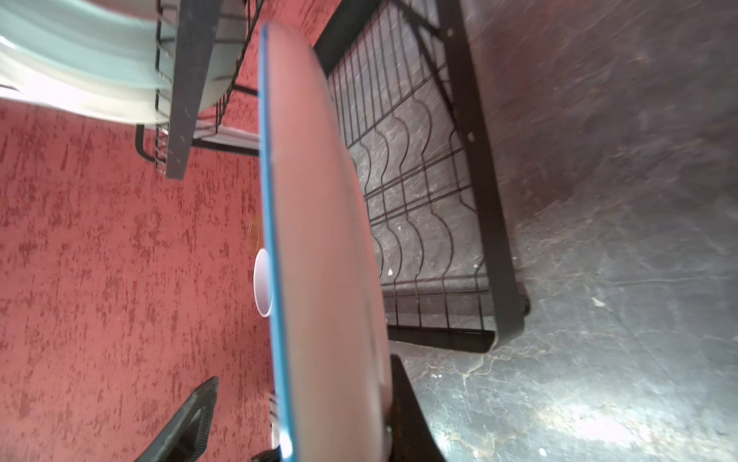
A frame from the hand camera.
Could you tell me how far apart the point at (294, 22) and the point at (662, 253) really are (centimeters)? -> 64.4
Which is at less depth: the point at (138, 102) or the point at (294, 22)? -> point at (138, 102)
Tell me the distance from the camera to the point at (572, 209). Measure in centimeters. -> 20.1
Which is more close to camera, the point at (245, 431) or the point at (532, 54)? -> point at (532, 54)
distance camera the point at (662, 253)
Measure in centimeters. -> 16.4
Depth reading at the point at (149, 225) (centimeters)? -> 66.1
